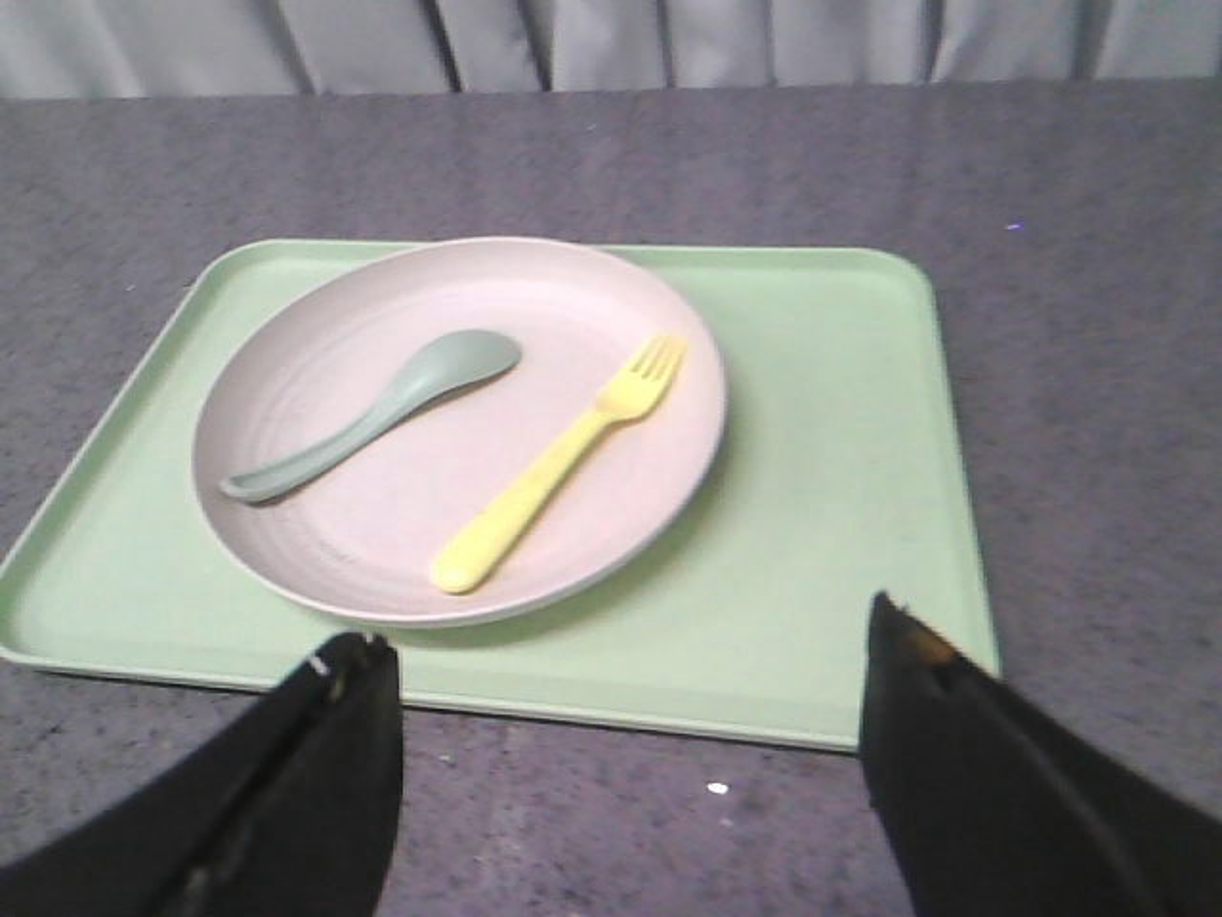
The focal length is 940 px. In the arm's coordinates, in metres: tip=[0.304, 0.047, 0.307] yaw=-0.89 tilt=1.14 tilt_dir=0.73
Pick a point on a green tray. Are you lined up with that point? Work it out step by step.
Green tray: pixel (728, 631)
Going straight down, the gripper lands: below the image
Offset right in the image ≈ 0.017 m
Offset up in the image ≈ 0.132 m
Image right, in the arm's axes = (cos(yaw), sin(yaw)) = (cos(-0.89), sin(-0.89)) = (0.629, -0.777)
Image up, in the arm's axes = (-sin(yaw), cos(yaw)) = (0.777, 0.629)
Move = offset right × image right + offset up × image up = 0.017 × (0.629, -0.777) + 0.132 × (0.777, 0.629) = (0.113, 0.070) m
New position = tip + move = (0.304, 0.047) + (0.113, 0.070) = (0.417, 0.117) m
Distance to move = √(0.113² + 0.070²) = 0.133 m
Lined up (within 0.02 m)? 0.133 ≥ 0.02, so no
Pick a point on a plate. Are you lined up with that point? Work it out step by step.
Plate: pixel (346, 545)
Going straight down, the gripper lands: below the image
Offset right in the image ≈ -0.133 m
Offset up in the image ≈ 0.181 m
Image right, in the arm's axes = (cos(yaw), sin(yaw)) = (cos(-0.89), sin(-0.89)) = (0.629, -0.777)
Image up, in the arm's axes = (-sin(yaw), cos(yaw)) = (0.777, 0.629)
Move = offset right × image right + offset up × image up = -0.133 × (0.629, -0.777) + 0.181 × (0.777, 0.629) = (0.057, 0.217) m
New position = tip + move = (0.304, 0.047) + (0.057, 0.217) = (0.361, 0.264) m
Distance to move = √(0.057² + 0.217²) = 0.224 m
Lined up (within 0.02 m)? 0.224 ≥ 0.02, so no
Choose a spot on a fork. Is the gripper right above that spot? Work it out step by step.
Fork: pixel (638, 386)
Going straight down, the gripper lands: below the image
Offset right in the image ≈ -0.010 m
Offset up in the image ≈ 0.254 m
Image right, in the arm's axes = (cos(yaw), sin(yaw)) = (cos(-0.89), sin(-0.89)) = (0.629, -0.777)
Image up, in the arm's axes = (-sin(yaw), cos(yaw)) = (0.777, 0.629)
Move = offset right × image right + offset up × image up = -0.010 × (0.629, -0.777) + 0.254 × (0.777, 0.629) = (0.191, 0.168) m
New position = tip + move = (0.304, 0.047) + (0.191, 0.168) = (0.495, 0.215) m
Distance to move = √(0.191² + 0.168²) = 0.254 m
Lined up (within 0.02 m)? 0.254 ≥ 0.02, so no
